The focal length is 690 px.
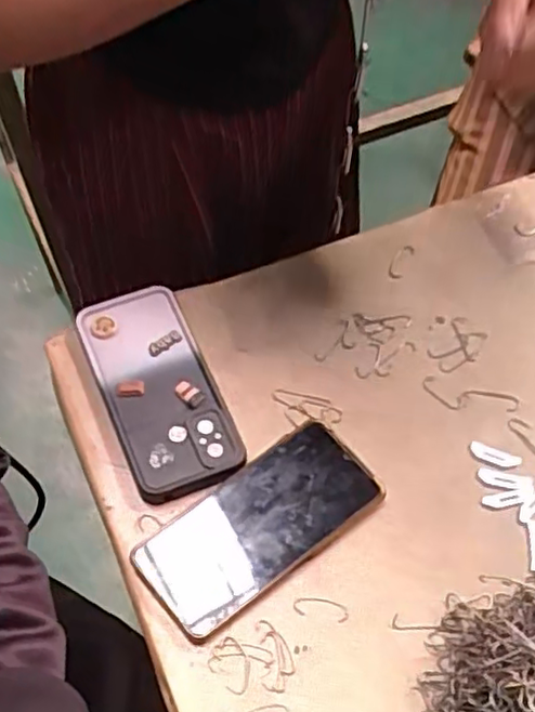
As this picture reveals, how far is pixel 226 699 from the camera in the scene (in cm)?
39.0

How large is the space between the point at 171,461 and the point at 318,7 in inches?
12.04

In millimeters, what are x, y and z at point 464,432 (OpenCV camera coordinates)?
(143, 61, 507)

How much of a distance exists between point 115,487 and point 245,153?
264mm

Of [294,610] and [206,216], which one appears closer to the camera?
[294,610]

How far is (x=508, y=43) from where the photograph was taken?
0.46 metres

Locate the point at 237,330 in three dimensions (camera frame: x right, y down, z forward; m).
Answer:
(-0.024, -0.012, 0.557)

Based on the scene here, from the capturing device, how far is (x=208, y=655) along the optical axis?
0.41 metres

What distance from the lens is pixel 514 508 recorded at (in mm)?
472

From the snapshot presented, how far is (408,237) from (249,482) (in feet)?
0.87

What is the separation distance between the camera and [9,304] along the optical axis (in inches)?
62.98

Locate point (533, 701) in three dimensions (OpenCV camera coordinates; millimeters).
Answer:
(144, 187, 339)

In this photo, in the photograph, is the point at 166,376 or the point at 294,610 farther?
the point at 166,376

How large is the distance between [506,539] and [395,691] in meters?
0.14

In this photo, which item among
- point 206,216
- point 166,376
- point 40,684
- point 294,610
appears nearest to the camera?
point 40,684

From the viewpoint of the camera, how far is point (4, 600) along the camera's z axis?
0.29 meters

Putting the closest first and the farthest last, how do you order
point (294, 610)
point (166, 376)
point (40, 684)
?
point (40, 684) < point (294, 610) < point (166, 376)

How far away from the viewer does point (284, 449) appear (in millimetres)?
481

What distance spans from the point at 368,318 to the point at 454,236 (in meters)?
0.12

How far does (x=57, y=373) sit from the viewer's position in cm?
53.2

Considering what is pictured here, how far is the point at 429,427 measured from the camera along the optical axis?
50.5 cm

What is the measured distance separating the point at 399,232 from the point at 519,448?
8.51 inches
